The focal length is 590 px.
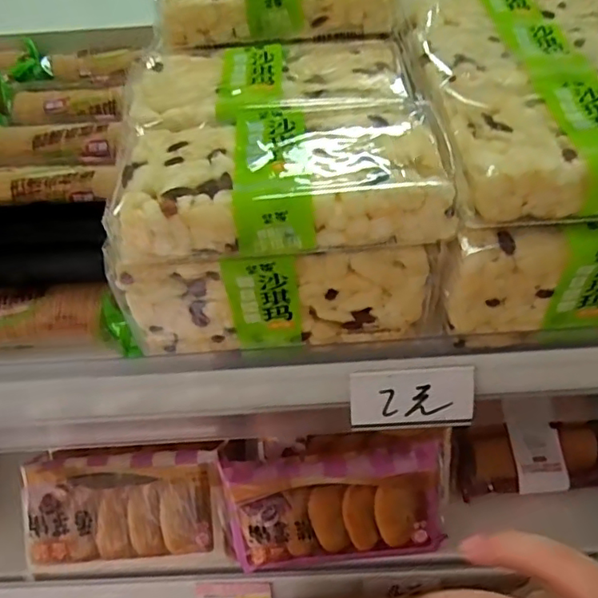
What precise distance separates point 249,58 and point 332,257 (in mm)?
150

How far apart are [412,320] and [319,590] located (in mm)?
347

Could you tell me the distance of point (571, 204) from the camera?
0.878 ft

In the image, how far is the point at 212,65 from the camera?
1.154 feet

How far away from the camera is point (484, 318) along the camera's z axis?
12.22 inches

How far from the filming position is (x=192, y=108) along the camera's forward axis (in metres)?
0.314

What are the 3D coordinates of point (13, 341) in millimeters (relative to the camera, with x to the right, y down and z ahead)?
(-157, 24, 328)

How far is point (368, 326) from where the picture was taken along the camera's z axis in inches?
12.59

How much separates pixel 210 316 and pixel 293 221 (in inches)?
3.07

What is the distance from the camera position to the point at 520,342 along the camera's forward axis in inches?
12.95

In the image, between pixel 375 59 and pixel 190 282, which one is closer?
pixel 190 282

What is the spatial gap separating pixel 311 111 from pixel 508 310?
0.144 meters

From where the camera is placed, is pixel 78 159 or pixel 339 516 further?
pixel 339 516

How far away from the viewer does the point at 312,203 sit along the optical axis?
9.98 inches

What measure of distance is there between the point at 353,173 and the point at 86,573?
458mm

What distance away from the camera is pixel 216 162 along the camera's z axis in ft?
0.914

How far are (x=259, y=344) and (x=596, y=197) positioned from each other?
0.587 feet

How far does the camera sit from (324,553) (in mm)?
537

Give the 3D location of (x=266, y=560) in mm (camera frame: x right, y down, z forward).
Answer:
(-29, 232, 527)

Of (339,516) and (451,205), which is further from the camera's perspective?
(339,516)

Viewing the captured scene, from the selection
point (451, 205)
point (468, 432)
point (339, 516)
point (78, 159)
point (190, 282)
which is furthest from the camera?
point (468, 432)

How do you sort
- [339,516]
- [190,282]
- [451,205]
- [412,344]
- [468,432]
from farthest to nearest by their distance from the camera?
[468,432] > [339,516] > [412,344] > [190,282] > [451,205]

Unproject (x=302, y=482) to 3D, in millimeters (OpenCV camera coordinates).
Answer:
(3, 158, 510)
